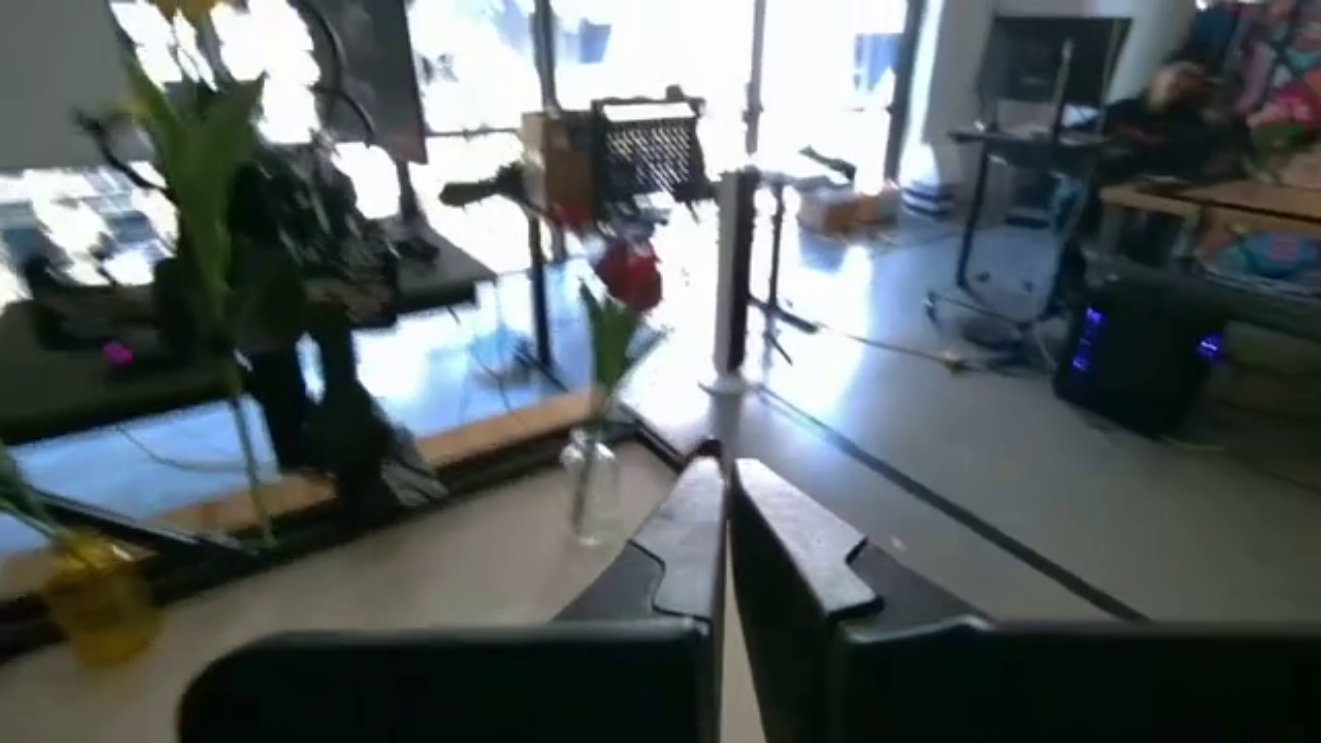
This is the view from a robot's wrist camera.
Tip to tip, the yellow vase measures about 13.1 cm.
